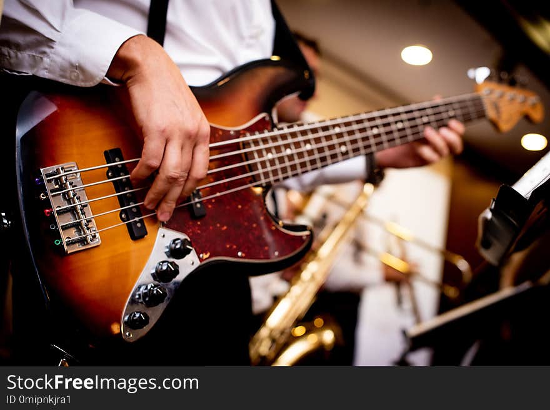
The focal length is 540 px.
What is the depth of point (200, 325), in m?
0.61
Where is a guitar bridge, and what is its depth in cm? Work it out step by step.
Position in the image: (70, 207)
Edge pixels: (57, 165), (84, 249)
Span in the image = √((84 − 57)² + (249 − 165)²) = 88 px
Actual span ≈ 8.3 cm
Depth = focal length × actual span ÷ span in the image = 540 × 8.3 ÷ 88 = 50.9 cm
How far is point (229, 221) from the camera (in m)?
0.60
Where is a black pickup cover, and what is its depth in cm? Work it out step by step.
Position in the image: (127, 198)
Edge pixels: (110, 149), (139, 238)
Span in the image = √((139 − 110)² + (238 − 149)²) = 94 px
Actual span ≈ 9.3 cm
Depth = focal length × actual span ÷ span in the image = 540 × 9.3 ÷ 94 = 53.4 cm
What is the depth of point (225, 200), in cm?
60.5
